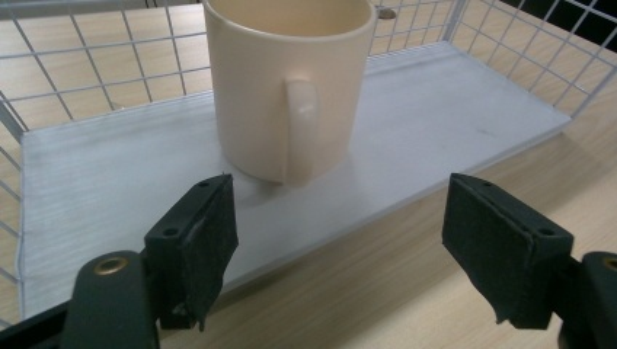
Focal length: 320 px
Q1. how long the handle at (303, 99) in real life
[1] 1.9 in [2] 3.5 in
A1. [1]

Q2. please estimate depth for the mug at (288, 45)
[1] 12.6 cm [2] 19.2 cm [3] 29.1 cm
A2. [1]

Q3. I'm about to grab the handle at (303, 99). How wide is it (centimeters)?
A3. 1.1 cm.

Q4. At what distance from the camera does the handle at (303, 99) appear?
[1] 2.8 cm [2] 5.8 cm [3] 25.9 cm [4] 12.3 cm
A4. [4]

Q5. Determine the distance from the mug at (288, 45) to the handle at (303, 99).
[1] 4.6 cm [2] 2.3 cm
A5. [2]

